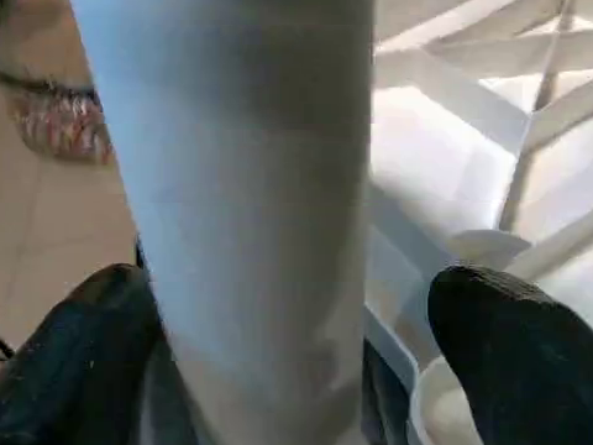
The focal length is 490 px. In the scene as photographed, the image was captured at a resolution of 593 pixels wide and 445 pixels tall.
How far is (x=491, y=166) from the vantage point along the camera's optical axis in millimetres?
339

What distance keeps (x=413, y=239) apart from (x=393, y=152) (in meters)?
0.09

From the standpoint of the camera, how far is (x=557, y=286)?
269 mm

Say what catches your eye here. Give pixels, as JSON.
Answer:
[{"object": "leg", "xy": [237, 192]}]

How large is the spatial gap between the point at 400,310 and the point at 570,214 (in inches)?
4.89

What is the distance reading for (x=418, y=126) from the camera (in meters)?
0.37

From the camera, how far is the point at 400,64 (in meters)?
0.40

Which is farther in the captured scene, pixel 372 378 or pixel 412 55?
pixel 412 55

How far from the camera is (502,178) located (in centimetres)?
33.1

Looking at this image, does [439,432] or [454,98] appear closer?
[439,432]

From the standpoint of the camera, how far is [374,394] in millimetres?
256

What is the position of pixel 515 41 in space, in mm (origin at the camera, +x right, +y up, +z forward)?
(171, 143, 400)

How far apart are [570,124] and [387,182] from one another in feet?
0.46

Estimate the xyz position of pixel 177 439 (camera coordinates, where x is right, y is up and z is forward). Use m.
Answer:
(-0.062, -0.112, 0.242)

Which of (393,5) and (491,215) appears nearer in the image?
(491,215)

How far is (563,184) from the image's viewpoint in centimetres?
32.4

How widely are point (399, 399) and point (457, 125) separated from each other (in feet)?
0.69

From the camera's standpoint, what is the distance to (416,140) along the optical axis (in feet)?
1.18
